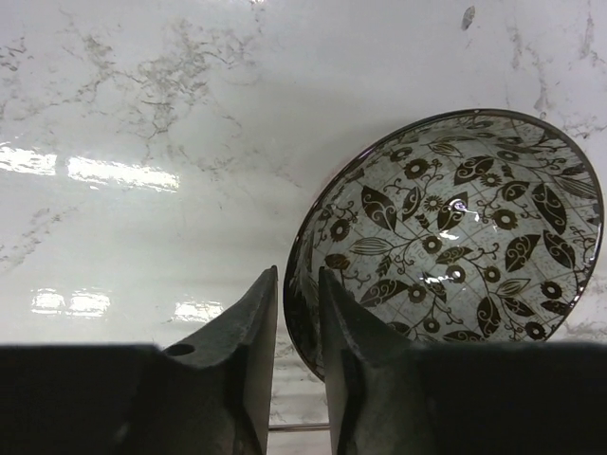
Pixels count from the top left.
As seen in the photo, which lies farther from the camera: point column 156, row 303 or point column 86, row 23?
point column 156, row 303

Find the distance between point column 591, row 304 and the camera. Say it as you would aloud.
twenty-three centimetres

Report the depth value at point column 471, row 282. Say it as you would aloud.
seventeen centimetres

